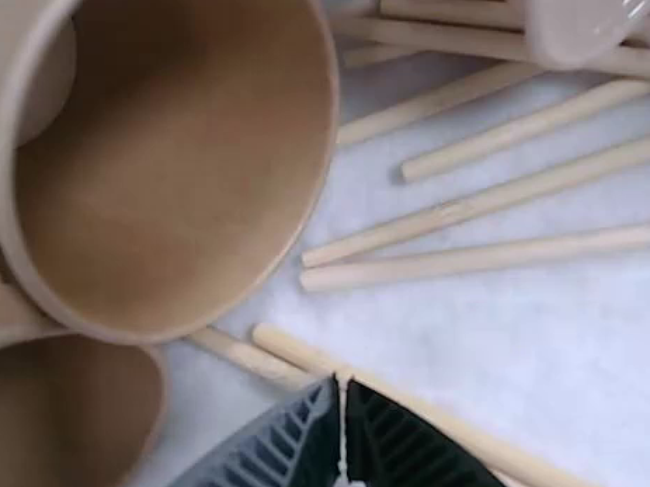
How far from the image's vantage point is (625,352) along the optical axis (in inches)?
5.24

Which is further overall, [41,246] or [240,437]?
[41,246]

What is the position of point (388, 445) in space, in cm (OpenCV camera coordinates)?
(1.1, 3.5, 10.7)

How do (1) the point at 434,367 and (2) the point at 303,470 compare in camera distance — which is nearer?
(2) the point at 303,470

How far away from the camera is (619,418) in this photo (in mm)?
130

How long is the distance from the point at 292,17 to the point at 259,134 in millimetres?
32

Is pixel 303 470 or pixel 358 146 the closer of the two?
pixel 303 470

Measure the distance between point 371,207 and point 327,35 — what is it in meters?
0.045

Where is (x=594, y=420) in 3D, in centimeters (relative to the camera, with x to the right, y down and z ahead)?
(5.8, 3.8, 13.2)

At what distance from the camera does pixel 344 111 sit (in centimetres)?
16.4

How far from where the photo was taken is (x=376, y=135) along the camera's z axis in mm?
161

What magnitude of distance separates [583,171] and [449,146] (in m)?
0.032

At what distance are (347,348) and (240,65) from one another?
2.74 inches

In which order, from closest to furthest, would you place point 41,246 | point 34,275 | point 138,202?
1. point 34,275
2. point 41,246
3. point 138,202

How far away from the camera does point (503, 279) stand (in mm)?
145

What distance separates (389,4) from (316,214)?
5.4 cm

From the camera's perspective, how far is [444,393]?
14.3 centimetres

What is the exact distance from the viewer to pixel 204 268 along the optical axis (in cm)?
14.4

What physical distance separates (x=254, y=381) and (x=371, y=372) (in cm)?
2.9

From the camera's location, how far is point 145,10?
0.511 feet

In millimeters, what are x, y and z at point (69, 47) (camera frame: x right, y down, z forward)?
(-67, -51, 176)

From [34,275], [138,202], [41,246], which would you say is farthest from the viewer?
[138,202]

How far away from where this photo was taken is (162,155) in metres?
0.163
